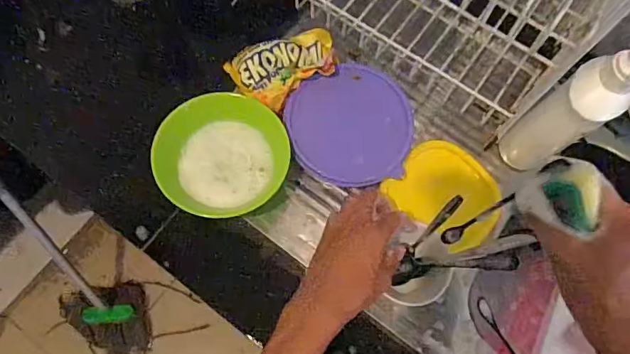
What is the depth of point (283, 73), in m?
0.575
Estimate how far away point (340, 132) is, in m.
0.577
